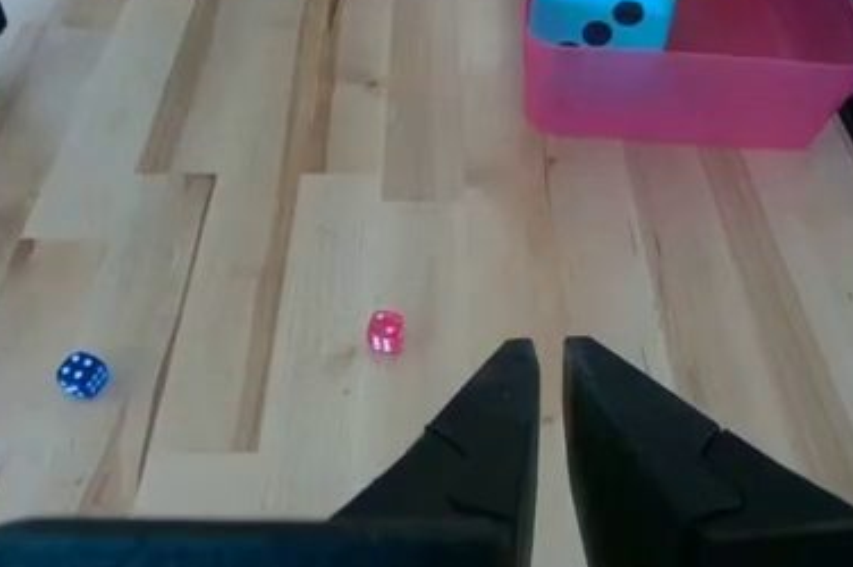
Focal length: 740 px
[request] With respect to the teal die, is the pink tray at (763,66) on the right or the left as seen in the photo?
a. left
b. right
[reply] b. right
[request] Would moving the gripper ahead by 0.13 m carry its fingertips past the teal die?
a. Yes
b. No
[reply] b. No
